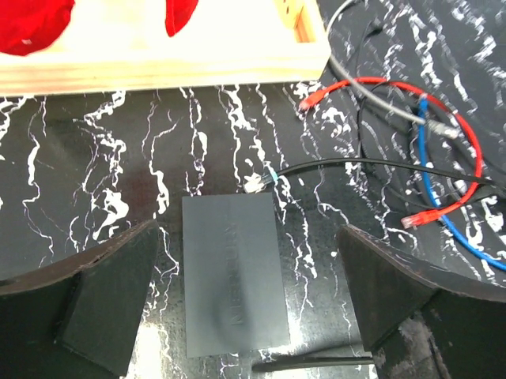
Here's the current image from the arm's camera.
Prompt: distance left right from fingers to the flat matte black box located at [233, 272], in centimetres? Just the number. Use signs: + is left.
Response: +1.9

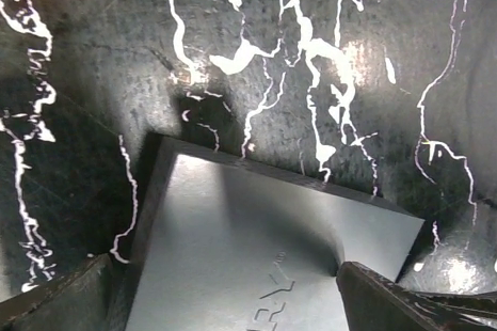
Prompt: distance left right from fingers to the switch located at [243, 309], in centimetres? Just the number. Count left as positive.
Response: -0.5

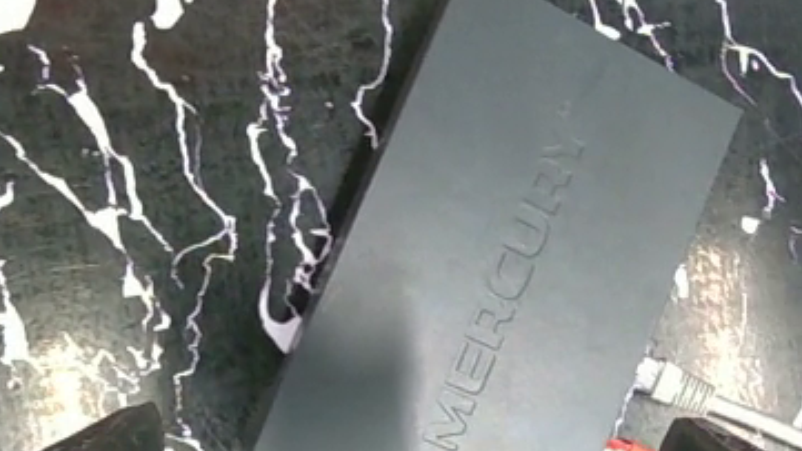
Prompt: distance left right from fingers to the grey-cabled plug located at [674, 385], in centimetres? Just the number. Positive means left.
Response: -7.9

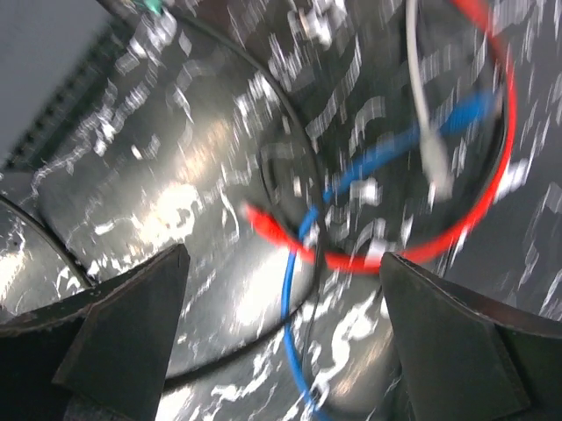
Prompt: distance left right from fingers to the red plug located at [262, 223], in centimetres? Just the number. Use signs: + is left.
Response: +1.5

